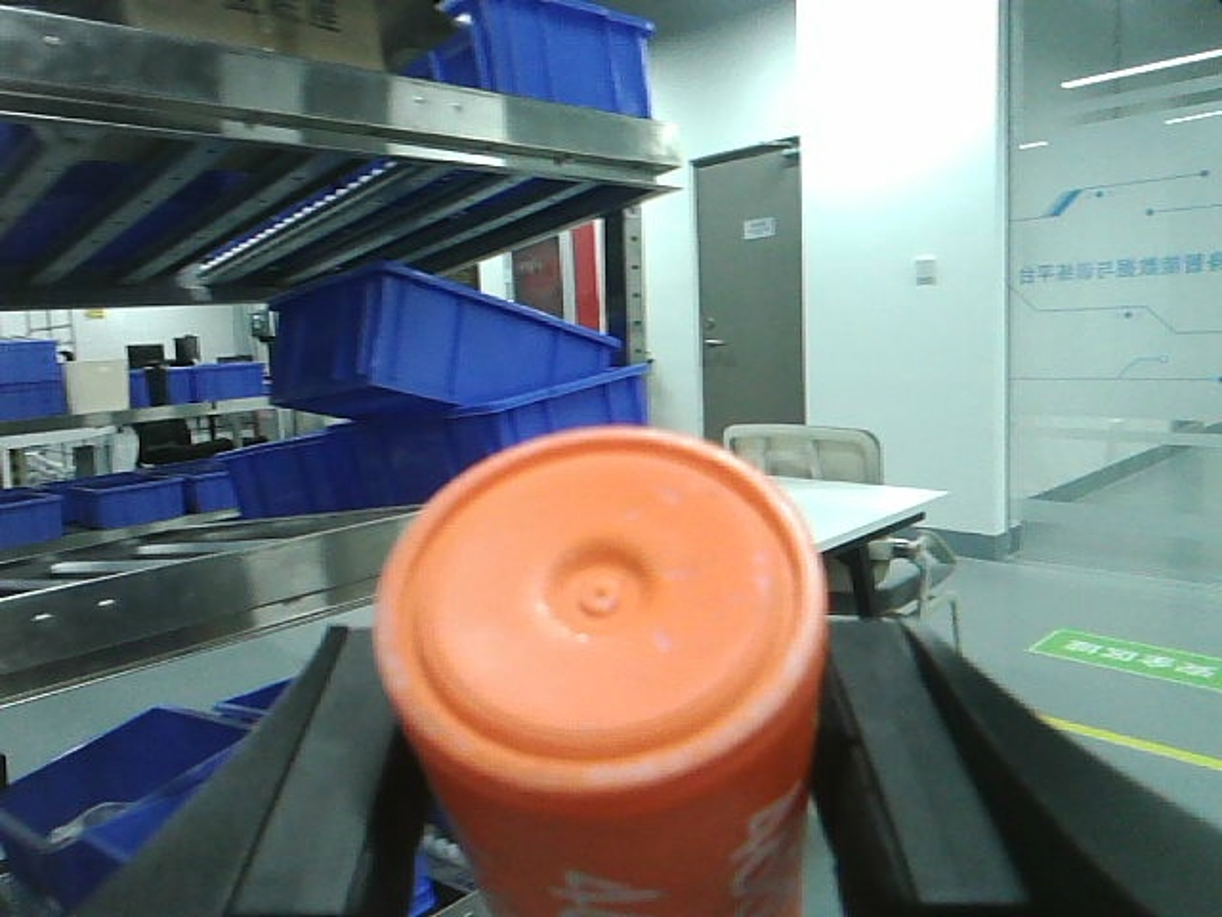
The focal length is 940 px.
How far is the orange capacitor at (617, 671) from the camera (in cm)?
8.7
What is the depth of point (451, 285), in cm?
105.2
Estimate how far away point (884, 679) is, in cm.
9.6
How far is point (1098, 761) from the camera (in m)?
0.082
